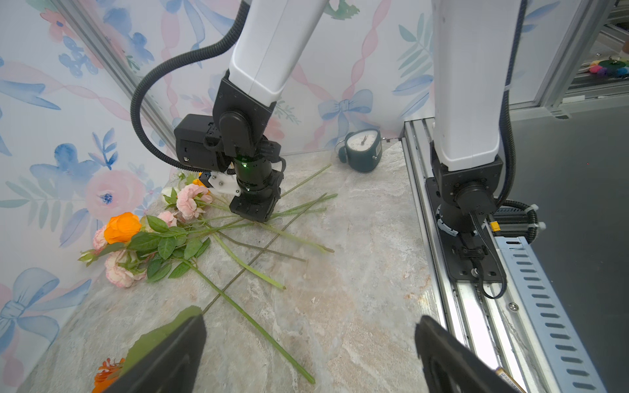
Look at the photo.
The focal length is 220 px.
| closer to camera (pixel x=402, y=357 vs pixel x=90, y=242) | pixel x=402, y=357 |
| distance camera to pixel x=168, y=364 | 0.069 metres |
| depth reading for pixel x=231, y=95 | 0.239 metres |
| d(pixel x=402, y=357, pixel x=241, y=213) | 0.301 metres |
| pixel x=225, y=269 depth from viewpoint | 0.436 metres |
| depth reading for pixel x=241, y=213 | 0.367 metres |
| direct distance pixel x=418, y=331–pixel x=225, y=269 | 0.410 metres |
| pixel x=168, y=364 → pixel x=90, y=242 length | 0.657 metres |
